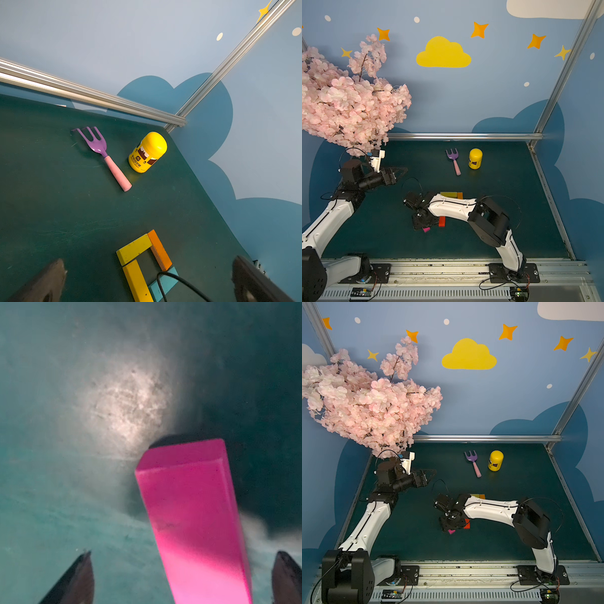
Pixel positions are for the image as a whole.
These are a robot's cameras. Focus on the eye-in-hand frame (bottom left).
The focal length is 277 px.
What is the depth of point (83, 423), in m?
0.104
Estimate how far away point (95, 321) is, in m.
0.090
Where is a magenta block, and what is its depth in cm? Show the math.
Position in the image: (193, 526)
Endpoints: (156, 541), (240, 523)
Size in pixels = √((240 − 156)² + (541 − 523)²) = 86 px
True size ≈ 2.9 cm
Depth = focal length × true size / size in pixels = 277 × 2.9 / 86 = 9.3 cm
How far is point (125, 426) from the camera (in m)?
0.101
